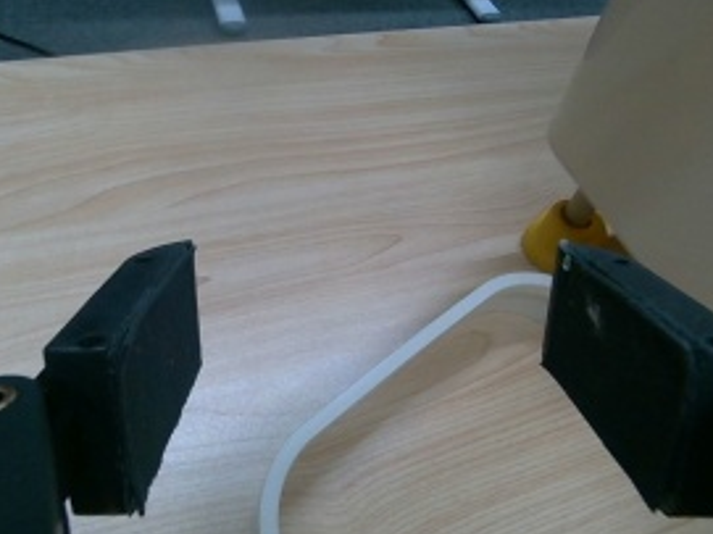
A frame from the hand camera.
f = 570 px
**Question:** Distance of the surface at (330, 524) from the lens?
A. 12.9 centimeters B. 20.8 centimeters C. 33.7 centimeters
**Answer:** B

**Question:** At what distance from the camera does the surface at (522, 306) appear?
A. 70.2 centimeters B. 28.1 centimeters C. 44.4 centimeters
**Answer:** B

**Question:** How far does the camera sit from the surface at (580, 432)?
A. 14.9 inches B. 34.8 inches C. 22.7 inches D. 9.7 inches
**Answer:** D

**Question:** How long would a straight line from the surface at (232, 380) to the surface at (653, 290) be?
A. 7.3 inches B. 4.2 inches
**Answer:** A

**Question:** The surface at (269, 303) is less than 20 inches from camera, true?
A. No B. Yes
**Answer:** B

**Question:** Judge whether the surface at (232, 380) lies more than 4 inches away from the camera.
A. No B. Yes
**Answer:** B

